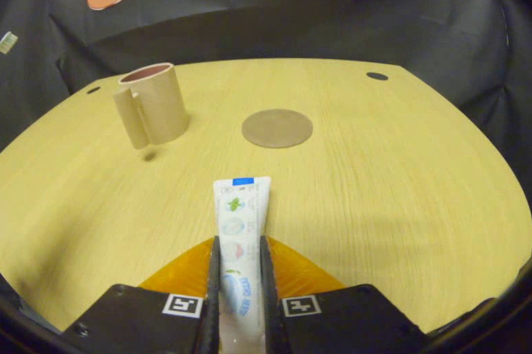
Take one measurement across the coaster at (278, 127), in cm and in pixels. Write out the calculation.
True span ≈ 9.3 cm
Opposite edges: (241, 128), (313, 128)
Span in the image = 313 - 241 = 72 px
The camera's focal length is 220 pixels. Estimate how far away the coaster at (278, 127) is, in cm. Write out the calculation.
Distance = focal length · true span / span in the image = 220 · 9.3 / 72 = 28.4 cm
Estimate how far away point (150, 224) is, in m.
0.179
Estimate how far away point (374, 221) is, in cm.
15.4
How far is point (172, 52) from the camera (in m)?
0.641
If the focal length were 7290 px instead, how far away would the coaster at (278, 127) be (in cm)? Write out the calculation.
Distance = focal length · true span / span in the image = 7290 · 9.3 / 72 = 941.6 cm
